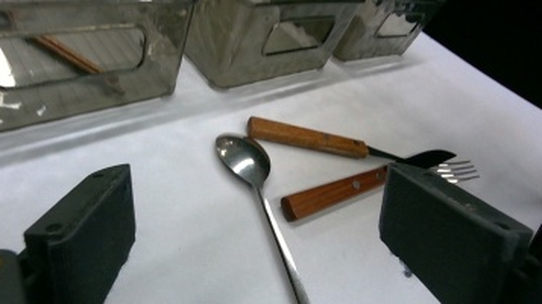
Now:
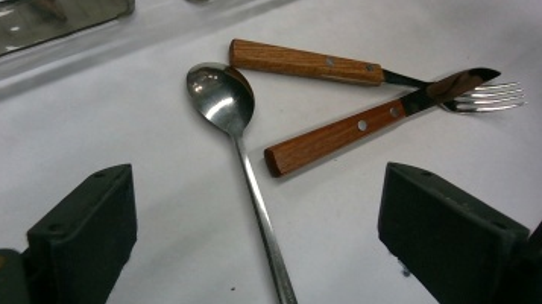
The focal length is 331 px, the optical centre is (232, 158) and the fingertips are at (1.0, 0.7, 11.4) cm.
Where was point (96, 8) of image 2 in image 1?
[146, 88]
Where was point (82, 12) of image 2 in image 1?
[135, 91]
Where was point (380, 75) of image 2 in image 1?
[365, 148]
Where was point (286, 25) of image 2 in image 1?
[288, 110]
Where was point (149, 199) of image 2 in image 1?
[188, 232]
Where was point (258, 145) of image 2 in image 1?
[275, 196]
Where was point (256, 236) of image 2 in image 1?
[279, 268]
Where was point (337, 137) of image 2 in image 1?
[338, 192]
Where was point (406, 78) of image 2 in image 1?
[385, 154]
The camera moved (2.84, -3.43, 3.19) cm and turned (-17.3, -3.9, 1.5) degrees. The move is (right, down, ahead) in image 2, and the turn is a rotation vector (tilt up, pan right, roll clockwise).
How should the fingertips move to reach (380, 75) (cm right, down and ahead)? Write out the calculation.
Match in image 1: (365, 148)
Lens distortion: small
Corrected for the turn = (365, 148) rotated by (17.3, 3.9, -1.5) degrees = (399, 38)
Disparity in y = 38 - 75 = -37 px
Pixels from centre = 38 - 158 = -120 px
Depth = (focal length · move down - pixels from centre · move ahead) / disparity = (331 · (-3.43) - (-120) · 3.19) / (-37) = (-1135.33 - (-382.8)) / (-37) = -752.53 / (-37) = 20.3 cm
Right of the camera = (x - centre x) · depth / focal length = (380 - 232) · 20.3 / 331 = 9.1 cm
Down from the camera = (y - centre y) · depth / focal length = (75 - 158) · 20.3 / 331 = -5.1 cm
Offset = (right, down, depth) - fingertips = (9.1, -5.1, 20.3) - (1.0, 0.7, 11.4) = (8.1, -5.8, 8.9) cm
Is that point where the fingertips would close? no
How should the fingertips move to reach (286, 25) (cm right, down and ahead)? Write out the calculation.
Match in image 1: (288, 110)
Lens distortion: small
Corrected for the turn = (288, 110) rotated by (17.3, 3.9, -1.5) degrees = (316, -4)
Disparity in x = 316 - 286 = 30 px
Pixels from centre = 316 - 232 = 84 px
Depth = (focal length · move right - pixels from centre · move ahead) / disparity = (331 · 2.84 - 84 · 3.19) / 30 = (940.04 - 267.96) / 30 = 672.08 / 30 = 22.4 cm
Right of the camera = (x - centre x) · depth / focal length = (286 - 232) · 22.4 / 331 = 3.7 cm
Down from the camera = (y - centre y) · depth / focal length = (25 - 158) · 22.4 / 331 = -9.0 cm
Offset = (right, down, depth) - fingertips = (3.7, -9.0, 22.4) - (1.0, 0.7, 11.4) = (2.7, -9.7, 11.0) cm
Is that point where the fingertips would close? no
